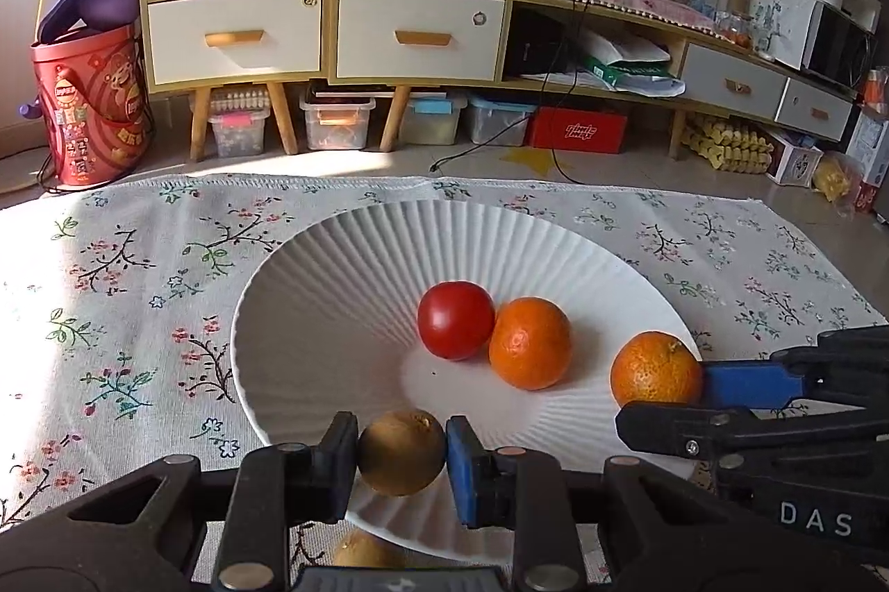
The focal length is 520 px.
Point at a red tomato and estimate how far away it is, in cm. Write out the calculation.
Pixel: (456, 318)
Edges: (415, 320), (495, 320)
Apparent span = 495 - 415 = 80 px
Real span ≈ 3.7 cm
Depth = focal length · real span / apparent span = 520 · 3.7 / 80 = 24.1 cm
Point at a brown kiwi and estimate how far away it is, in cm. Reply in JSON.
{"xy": [403, 452], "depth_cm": 13.6}
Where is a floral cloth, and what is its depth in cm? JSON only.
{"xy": [69, 318], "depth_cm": 24.7}
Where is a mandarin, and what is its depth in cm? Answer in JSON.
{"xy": [531, 343], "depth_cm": 21.8}
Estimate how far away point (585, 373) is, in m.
0.238
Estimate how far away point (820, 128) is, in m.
1.315
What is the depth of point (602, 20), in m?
1.164
